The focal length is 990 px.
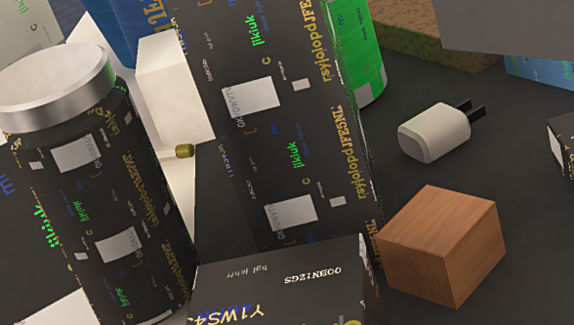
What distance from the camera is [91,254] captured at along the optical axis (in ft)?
1.55

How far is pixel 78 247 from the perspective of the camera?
0.47 metres

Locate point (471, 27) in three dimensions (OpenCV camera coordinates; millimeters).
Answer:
(69, -50, 368)

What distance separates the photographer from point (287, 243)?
480 mm

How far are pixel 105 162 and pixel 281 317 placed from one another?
131 mm

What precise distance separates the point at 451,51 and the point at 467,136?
0.09 m

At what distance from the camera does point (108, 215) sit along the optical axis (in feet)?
1.52

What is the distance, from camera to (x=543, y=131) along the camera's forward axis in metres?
0.55

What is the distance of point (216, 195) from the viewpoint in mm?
591

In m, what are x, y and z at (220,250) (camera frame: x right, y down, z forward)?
(-0.036, 0.048, 0.544)

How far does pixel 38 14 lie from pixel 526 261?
29.4 cm

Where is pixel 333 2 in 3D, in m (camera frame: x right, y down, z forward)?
(0.027, -0.095, 0.582)

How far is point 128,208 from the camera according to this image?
46.7cm

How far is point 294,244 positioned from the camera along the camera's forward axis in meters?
0.48

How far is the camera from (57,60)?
0.47 meters
